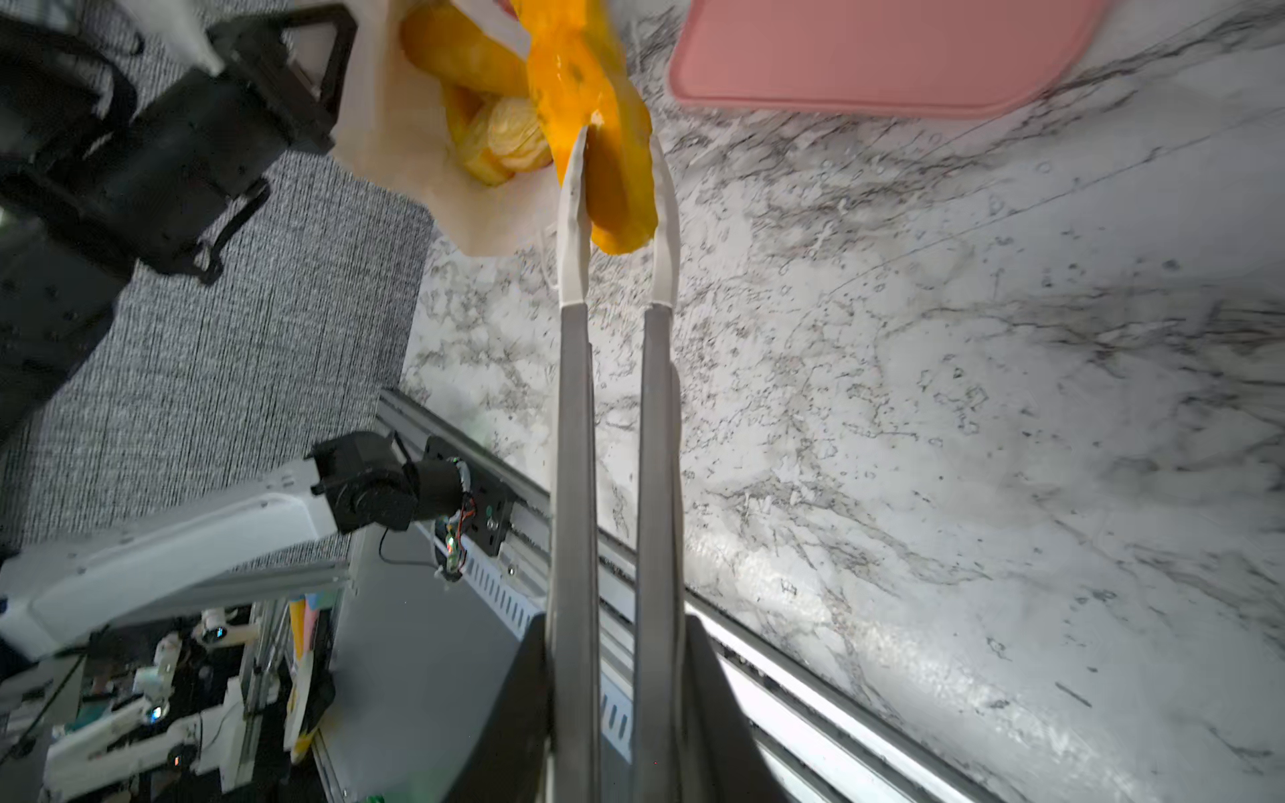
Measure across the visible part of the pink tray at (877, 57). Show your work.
Physical size ≈ 26.8 cm
Edges: (672, 59), (1076, 59)
Size in pixels = 1076 - 672 = 404 px
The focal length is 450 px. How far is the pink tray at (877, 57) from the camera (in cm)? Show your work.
Depth = focal length · physical size / size in pixels = 450 · 26.8 / 404 = 29.9 cm
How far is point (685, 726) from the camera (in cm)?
6.5
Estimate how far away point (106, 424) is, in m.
0.544
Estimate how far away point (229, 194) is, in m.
0.290
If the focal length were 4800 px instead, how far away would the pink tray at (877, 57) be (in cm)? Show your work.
Depth = focal length · physical size / size in pixels = 4800 · 26.8 / 404 = 318.4 cm
